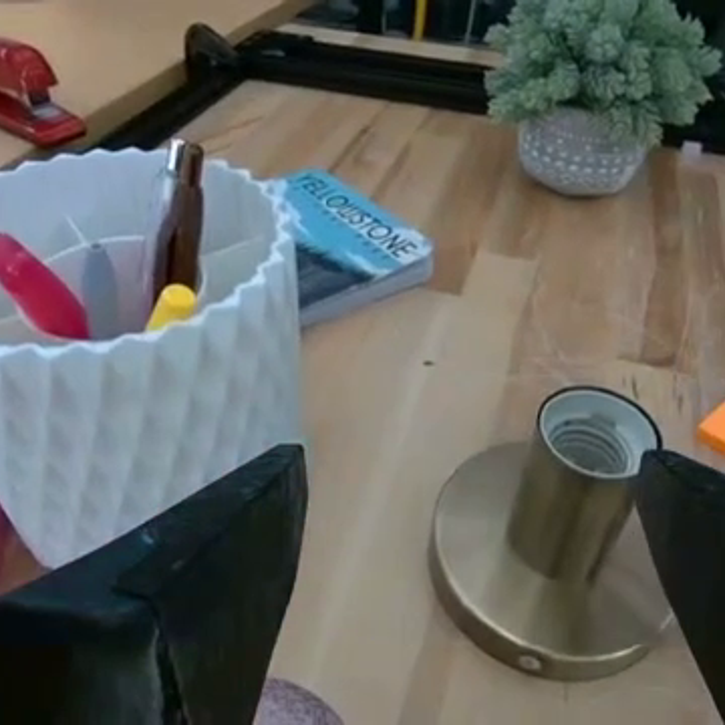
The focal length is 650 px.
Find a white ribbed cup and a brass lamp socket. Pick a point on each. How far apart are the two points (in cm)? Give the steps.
White ribbed cup: at (91, 383), depth ≈ 16.4 cm
Brass lamp socket: at (562, 512), depth ≈ 22.1 cm
Difference across the image ≈ 14.1 cm
Depth difference = 22.1 - 16.4 = 5.7 cm
Distance = sqrt(difference across the image^2 + depth difference^2) = sqrt(14.1^2 + 5.7^2) = 15.2 cm
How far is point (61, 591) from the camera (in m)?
0.061
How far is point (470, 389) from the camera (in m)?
0.328
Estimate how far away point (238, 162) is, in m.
0.498
